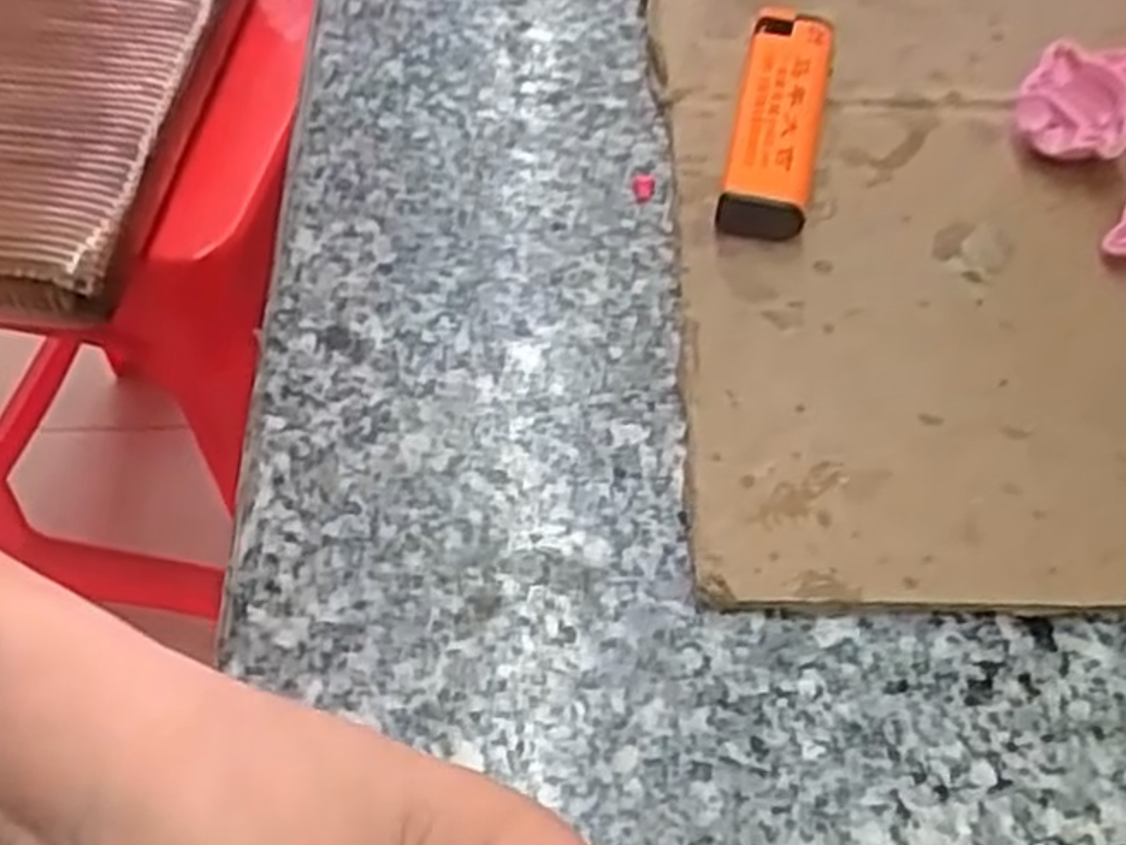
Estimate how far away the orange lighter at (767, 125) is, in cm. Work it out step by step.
Opposite edges: (800, 14), (755, 241)
Actual size ≈ 6.4 cm
Size in the image = √((800 - 755)² + (241 - 14)²) = 231 px
Focal length ≈ 1130 px
Distance from the camera = focal length · actual size / size in the image = 1130 · 6.4 / 231 = 31.3 cm
